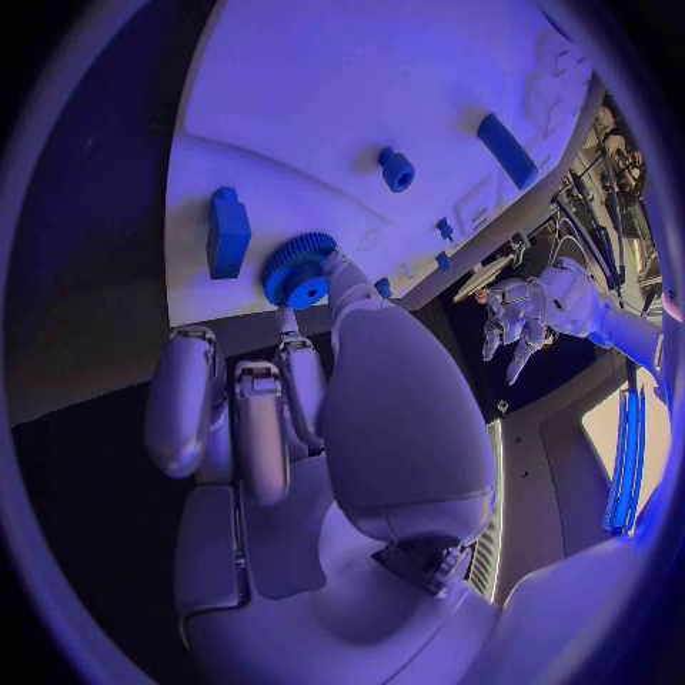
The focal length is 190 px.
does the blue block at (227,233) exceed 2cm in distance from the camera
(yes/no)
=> Yes.
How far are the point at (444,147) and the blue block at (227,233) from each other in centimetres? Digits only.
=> 11.9
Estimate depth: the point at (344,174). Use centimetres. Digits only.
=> 7.7
